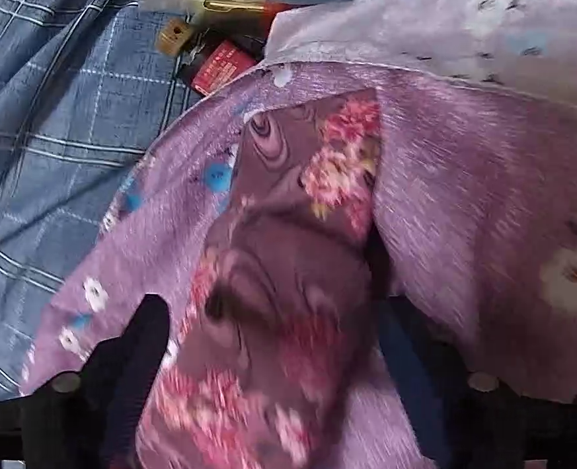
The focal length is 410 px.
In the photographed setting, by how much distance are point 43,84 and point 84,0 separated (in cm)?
8.7

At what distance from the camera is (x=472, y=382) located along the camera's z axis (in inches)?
2.91

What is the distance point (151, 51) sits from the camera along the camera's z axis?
32.2 cm

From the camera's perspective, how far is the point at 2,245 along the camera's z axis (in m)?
0.327

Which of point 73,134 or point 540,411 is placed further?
point 73,134

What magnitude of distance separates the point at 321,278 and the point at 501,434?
74 millimetres

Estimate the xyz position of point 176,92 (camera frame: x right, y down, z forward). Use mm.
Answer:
(-99, -124, 335)

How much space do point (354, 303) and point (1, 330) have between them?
1.339 ft

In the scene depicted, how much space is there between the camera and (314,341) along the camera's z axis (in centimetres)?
11.9

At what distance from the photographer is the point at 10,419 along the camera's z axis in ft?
0.189

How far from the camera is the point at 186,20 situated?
262 mm

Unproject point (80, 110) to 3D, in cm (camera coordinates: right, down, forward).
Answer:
(-18.7, -10.8, 31.9)

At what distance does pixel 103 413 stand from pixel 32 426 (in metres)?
0.015

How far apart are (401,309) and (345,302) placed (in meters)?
0.023

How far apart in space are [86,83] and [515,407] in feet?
1.233

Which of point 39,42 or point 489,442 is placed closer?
point 489,442

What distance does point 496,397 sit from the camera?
0.066 metres

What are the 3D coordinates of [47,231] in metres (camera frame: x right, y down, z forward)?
(-0.224, 0.001, 0.333)

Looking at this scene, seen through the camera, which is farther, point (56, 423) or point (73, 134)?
point (73, 134)

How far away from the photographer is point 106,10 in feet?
0.980

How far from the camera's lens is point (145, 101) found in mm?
331
